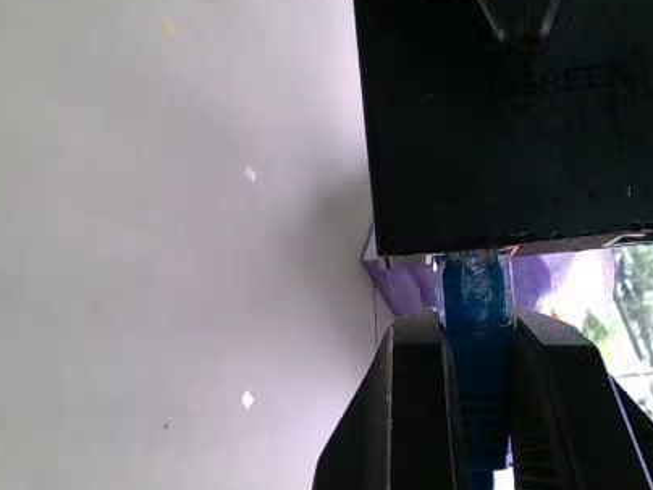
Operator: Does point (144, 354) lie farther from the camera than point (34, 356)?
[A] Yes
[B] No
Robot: [A]
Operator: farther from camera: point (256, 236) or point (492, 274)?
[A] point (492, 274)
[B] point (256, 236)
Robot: [B]
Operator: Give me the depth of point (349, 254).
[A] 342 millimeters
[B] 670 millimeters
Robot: [A]
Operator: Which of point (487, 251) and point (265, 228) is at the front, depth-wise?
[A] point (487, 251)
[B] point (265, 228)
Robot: [A]
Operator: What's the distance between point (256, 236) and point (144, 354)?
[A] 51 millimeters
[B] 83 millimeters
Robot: [B]
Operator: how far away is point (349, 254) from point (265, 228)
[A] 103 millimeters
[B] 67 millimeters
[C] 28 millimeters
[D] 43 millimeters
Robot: [B]
